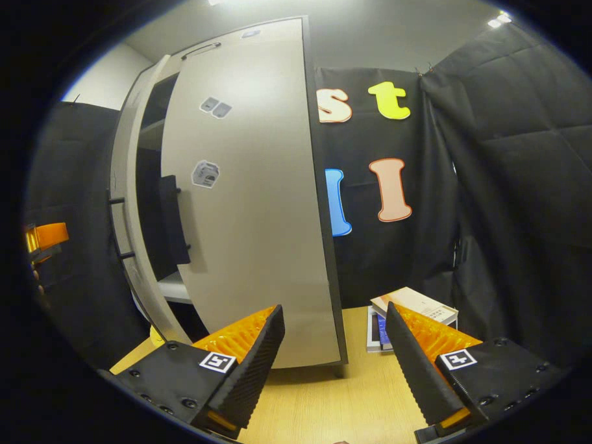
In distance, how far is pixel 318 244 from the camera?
0.973ft

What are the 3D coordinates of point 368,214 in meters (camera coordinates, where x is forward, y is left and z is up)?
(0.821, -0.301, 0.036)

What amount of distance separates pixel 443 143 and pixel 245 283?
1.035 meters

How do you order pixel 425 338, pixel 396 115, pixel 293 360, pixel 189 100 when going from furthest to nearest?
pixel 396 115 > pixel 293 360 > pixel 189 100 > pixel 425 338

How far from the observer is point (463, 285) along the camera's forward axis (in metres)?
0.658

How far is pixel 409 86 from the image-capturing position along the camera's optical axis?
2.531 feet

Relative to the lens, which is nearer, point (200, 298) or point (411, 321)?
point (411, 321)

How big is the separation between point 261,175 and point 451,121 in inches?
36.47

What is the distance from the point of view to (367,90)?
2.596 ft

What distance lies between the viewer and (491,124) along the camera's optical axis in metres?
0.401

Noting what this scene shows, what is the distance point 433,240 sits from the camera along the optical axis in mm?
791

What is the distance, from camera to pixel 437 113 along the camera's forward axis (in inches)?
28.15

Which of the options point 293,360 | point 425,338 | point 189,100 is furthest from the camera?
point 293,360

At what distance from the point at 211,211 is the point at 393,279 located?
0.859m

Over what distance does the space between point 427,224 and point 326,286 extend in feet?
2.485

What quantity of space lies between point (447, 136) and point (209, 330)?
3.776 feet

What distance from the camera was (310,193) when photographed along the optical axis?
286 millimetres

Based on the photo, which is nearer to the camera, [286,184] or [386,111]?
[286,184]

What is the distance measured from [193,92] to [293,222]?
293mm

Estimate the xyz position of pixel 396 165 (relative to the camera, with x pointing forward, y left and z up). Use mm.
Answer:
(804, -439, 288)

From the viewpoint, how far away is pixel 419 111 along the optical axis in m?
0.781

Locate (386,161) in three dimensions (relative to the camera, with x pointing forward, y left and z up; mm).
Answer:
(804, -388, 303)

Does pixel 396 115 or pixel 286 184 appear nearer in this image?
pixel 286 184
